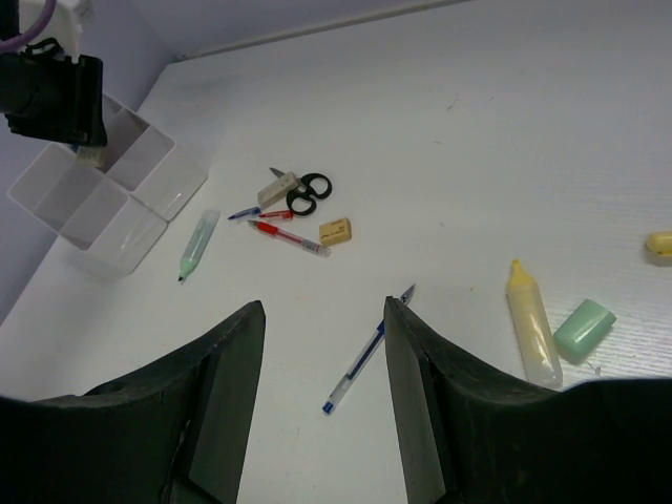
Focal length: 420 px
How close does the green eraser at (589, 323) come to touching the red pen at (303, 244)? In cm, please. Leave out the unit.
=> 23
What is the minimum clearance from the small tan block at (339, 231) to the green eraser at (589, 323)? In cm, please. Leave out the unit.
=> 21
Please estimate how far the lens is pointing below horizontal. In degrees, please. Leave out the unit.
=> 51
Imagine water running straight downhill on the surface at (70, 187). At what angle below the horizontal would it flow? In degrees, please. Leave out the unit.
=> 78
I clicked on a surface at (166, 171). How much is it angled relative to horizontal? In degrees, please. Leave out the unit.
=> 89
